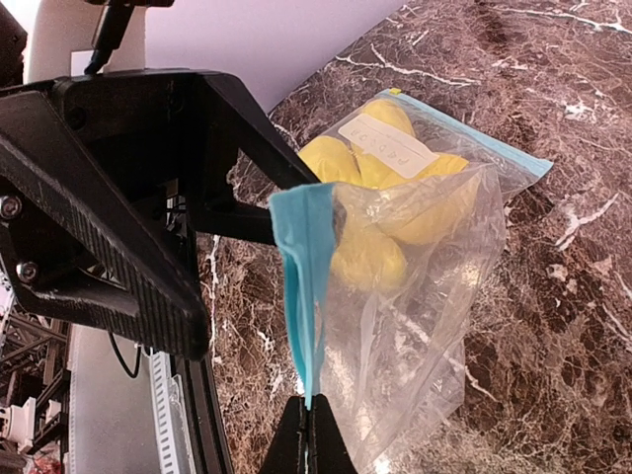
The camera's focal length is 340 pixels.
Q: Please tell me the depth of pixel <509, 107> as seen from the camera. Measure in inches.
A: Approximately 10.8 inches.
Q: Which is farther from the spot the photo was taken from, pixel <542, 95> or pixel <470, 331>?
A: Pixel <542, 95>.
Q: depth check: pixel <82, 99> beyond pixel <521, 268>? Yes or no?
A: No.
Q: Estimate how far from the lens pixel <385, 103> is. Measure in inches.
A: Approximately 12.4 inches.
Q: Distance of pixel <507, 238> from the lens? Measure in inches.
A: Approximately 9.0 inches.
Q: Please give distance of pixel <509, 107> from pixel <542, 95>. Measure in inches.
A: Approximately 1.5 inches.
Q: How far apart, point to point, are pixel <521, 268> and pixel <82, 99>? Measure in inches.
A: Approximately 10.5 inches.
